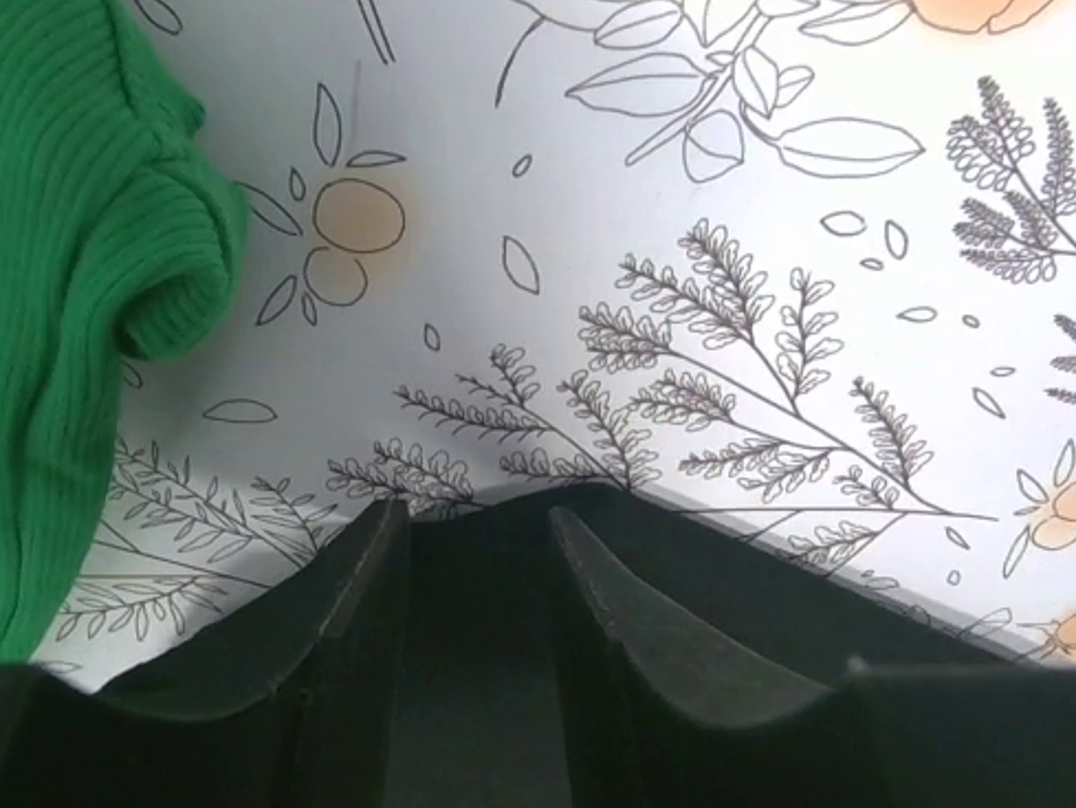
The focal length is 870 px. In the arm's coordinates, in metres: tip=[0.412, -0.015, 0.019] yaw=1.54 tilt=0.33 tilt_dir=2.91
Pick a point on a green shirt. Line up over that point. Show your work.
Green shirt: pixel (14, 219)
Spot straight below the gripper: (468, 513)
Gap right in the picture ≈ -0.047 m
Gap up in the picture ≈ 0.066 m
Picture right, in the arm's axes = (cos(yaw), sin(yaw)) = (cos(1.54), sin(1.54)) = (0.031, 1.000)
Picture up, in the arm's axes = (-sin(yaw), cos(yaw)) = (-1.000, 0.031)
Move = gap right * picture right + gap up * picture up = -0.047 * (0.031, 1.000) + 0.066 * (-1.000, 0.031) = (-0.067, -0.045) m
New position = tip + move = (0.412, -0.015) + (-0.067, -0.045) = (0.345, -0.060) m
Distance to move = sqrt((-0.067)^2 + (-0.045)^2) = 0.081 m
Lined up before moving (within 0.02 m)? 0.081 >= 0.02, so no
